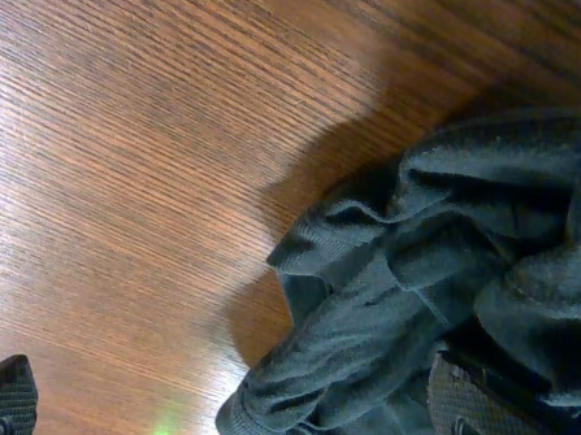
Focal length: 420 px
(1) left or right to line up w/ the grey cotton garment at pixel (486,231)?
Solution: Should be right.
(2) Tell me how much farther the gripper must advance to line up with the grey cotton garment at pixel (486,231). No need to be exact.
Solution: That'd be 3 centimeters.
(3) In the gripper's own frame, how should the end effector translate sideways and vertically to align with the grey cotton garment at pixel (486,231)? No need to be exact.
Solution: The gripper should go 7 centimeters right and 2 centimeters up.
